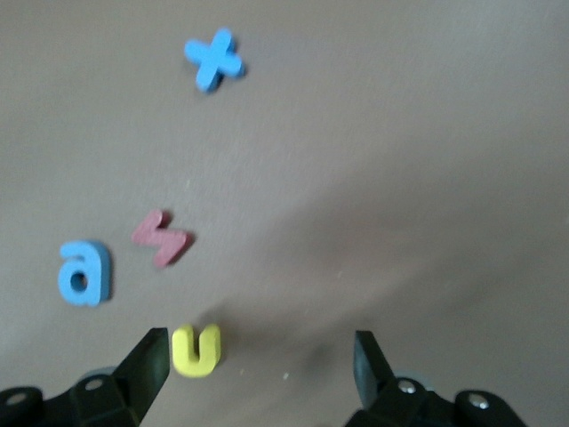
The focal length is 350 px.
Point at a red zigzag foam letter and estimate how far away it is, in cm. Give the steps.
Position in the image: (172, 242)
Endpoints: (144, 220), (179, 255)
Size in pixels = √((179 - 144)² + (255 - 220)²) = 49 px
Physical size ≈ 2.5 cm
Distance from the camera = focal length · physical size / size in pixels = 350 · 2.5 / 49 = 17.9 cm
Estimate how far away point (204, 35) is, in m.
0.18
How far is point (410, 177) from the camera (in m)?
0.17
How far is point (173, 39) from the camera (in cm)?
17.9
